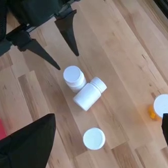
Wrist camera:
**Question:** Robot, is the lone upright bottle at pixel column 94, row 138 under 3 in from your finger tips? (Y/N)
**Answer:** N

